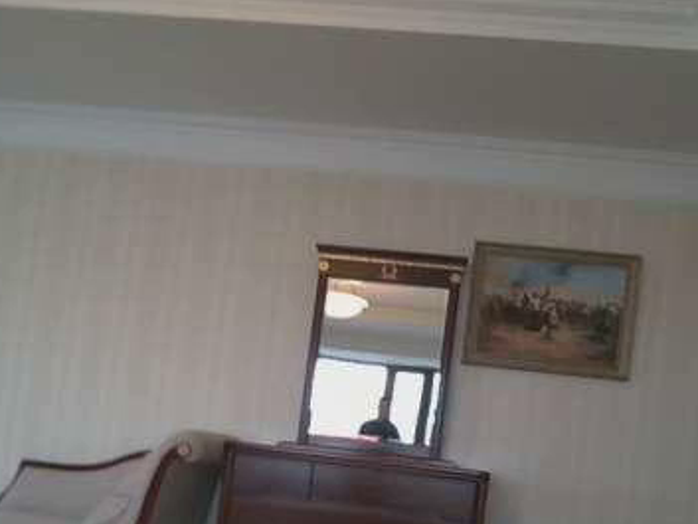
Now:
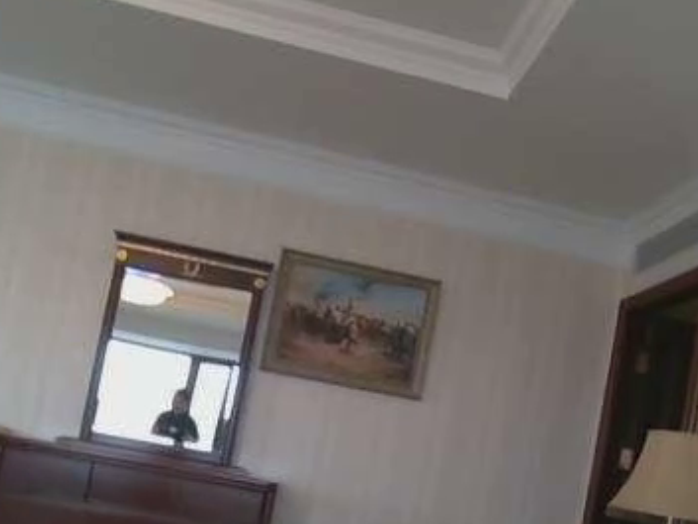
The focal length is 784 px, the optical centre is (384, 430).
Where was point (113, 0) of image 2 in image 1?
[304, 26]
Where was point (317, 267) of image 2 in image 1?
[511, 257]
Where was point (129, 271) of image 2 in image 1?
[331, 282]
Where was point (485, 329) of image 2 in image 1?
[693, 300]
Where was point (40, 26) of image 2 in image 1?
[240, 64]
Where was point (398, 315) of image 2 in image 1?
[598, 296]
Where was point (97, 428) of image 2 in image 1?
[314, 431]
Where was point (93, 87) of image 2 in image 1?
[289, 114]
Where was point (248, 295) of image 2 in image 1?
[445, 292]
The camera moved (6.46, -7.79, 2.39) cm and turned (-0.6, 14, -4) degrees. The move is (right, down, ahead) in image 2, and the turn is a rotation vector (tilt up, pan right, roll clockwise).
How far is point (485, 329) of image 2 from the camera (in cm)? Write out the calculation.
Match in image 1: (693, 300)
Lens distortion: small
Corrected for the turn = (693, 300) rotated by (0.6, -14, 4) degrees = (496, 314)
Parallax in y = 314 - 329 = -15 px
Pixels from centre = 314 - 430 = -116 px
Depth = (focal length * move down - pixels from centre * move ahead) / parallax = (784 * (-7.79) - (-116) * 2.39) / (-15) = (-6107.36 - (-277.24)) / (-15) = -5830.12 / (-15) = 388.7 cm
